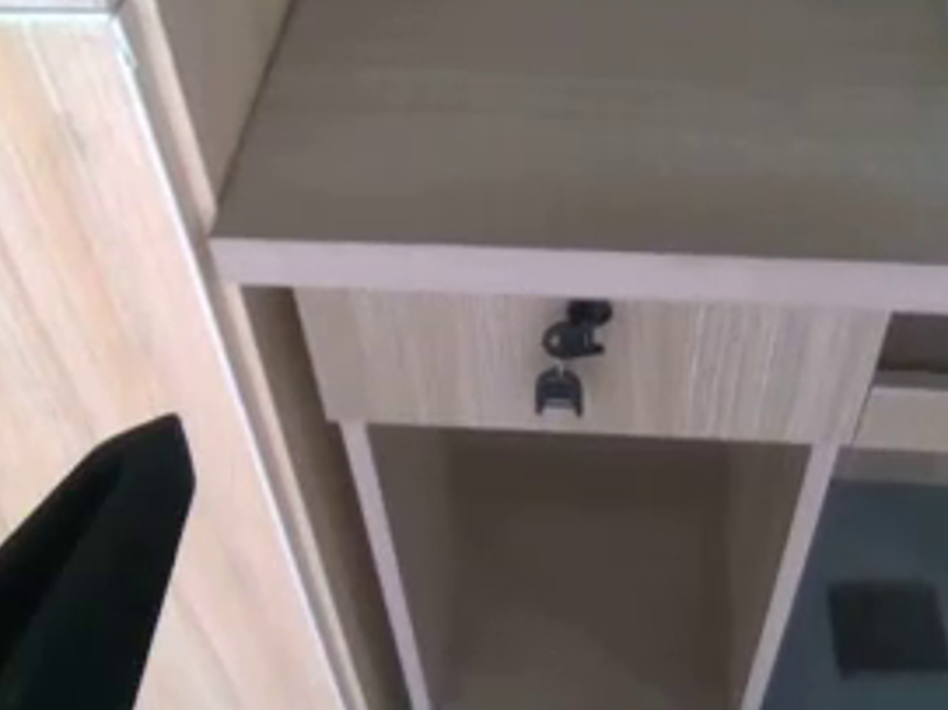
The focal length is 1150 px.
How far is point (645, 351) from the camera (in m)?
0.59
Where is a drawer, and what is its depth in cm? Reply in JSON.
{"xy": [715, 372], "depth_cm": 60.2}
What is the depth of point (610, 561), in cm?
110.9
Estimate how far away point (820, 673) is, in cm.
118.5
